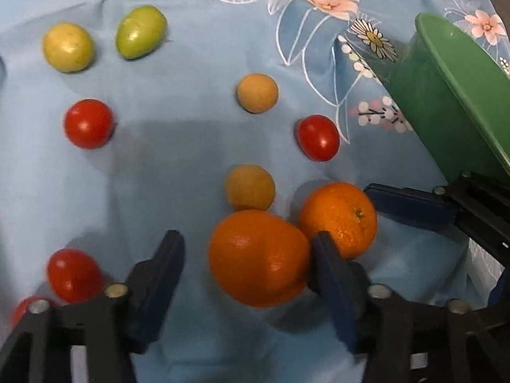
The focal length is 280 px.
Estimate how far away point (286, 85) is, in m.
0.202
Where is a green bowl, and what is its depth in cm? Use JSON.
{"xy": [461, 103], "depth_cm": 12.9}
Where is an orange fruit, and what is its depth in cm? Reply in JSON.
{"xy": [258, 254], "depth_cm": 10.3}
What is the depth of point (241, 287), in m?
0.103
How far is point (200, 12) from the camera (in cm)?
20.8
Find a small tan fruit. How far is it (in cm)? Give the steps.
Location: (256, 91)
Edges: (236, 93), (278, 93)
Span in the image = 278 - 236 = 42 px
True span ≈ 2.7 cm
Depth = focal length · true span / span in the image = 280 · 2.7 / 42 = 18.0 cm
